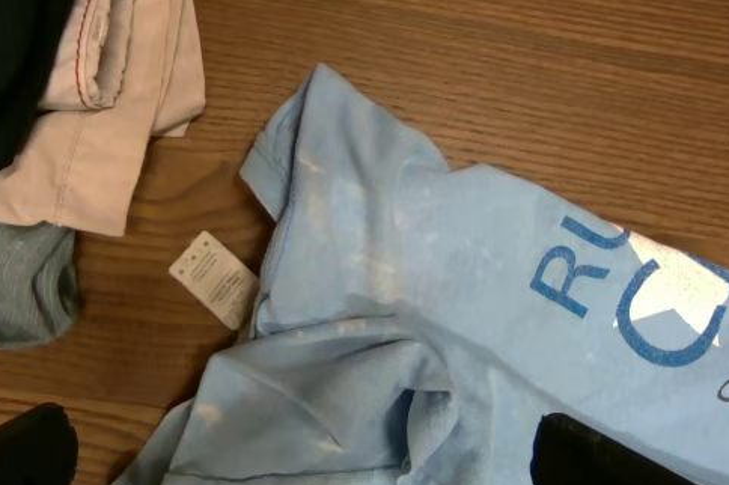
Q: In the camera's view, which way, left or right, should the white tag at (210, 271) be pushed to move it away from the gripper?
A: left
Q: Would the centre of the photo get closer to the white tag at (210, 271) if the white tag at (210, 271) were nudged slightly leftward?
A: no
